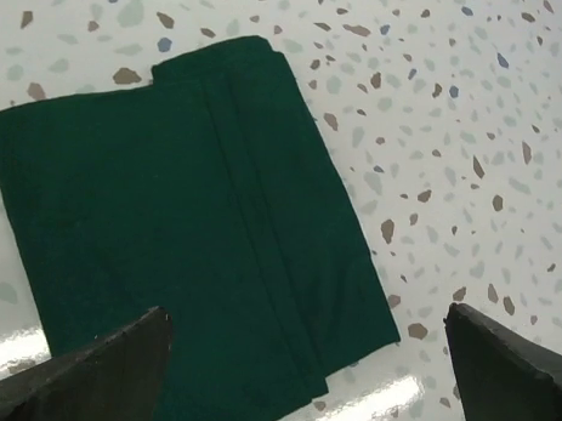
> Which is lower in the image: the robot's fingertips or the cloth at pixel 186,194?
The robot's fingertips.
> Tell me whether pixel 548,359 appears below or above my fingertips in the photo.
Below.
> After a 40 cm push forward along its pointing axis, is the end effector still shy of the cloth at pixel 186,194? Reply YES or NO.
NO.
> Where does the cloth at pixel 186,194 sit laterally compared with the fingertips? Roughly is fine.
Left: 12 cm.
